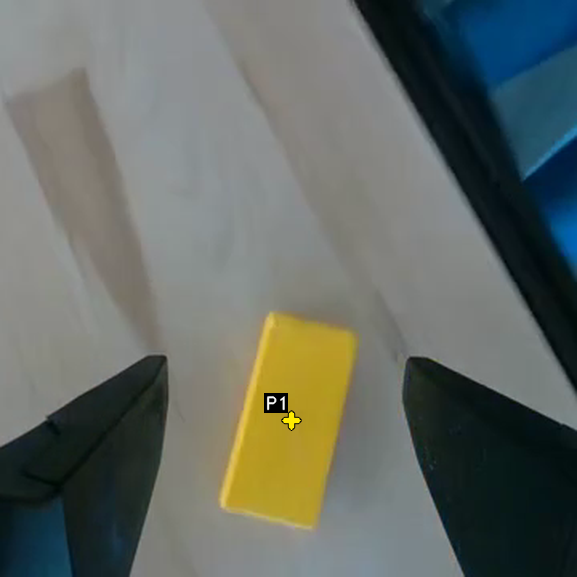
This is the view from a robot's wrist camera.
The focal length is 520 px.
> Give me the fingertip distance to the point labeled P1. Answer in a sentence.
The fingertips are 1.9in from the point labeled P1.
